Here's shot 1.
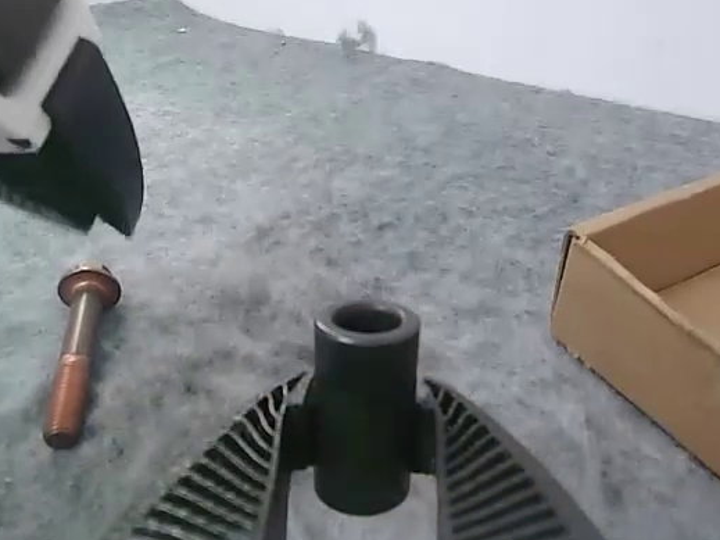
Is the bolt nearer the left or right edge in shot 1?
Left
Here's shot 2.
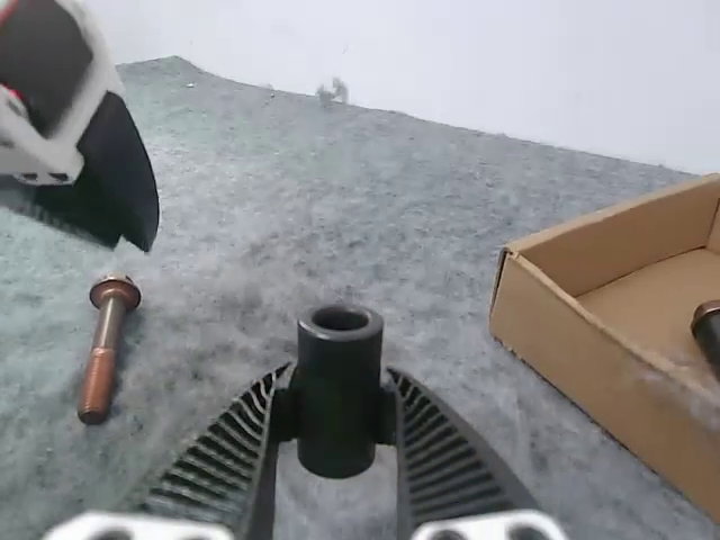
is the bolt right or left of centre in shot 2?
Left
